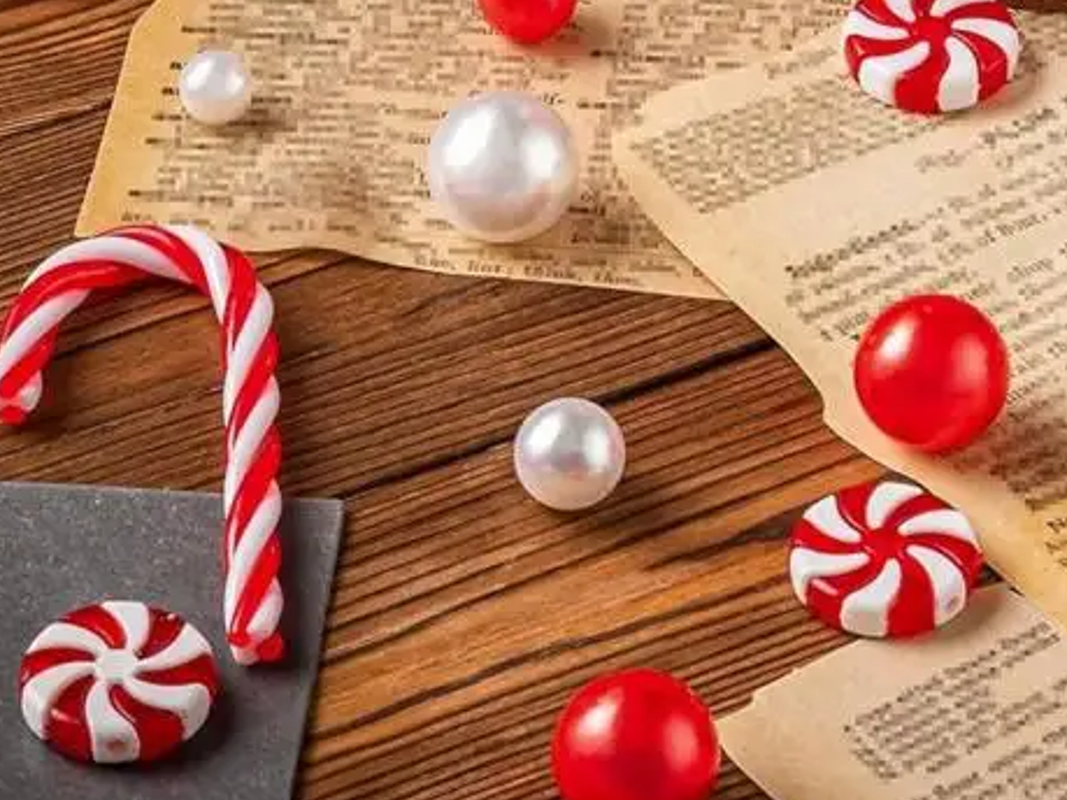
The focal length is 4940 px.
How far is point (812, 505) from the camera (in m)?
0.580
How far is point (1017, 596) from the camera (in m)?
0.573
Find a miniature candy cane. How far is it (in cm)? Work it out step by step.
Pixel: (240, 387)
Edges: (91, 243), (277, 656)
Size in the image = √((277 - 91)² + (656 - 243)²) = 453 px
Physical size ≈ 5.4 cm
Distance = focal length × physical size / size in the image = 4940 × 5.4 / 453 = 58.9 cm
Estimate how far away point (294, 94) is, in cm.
63.2
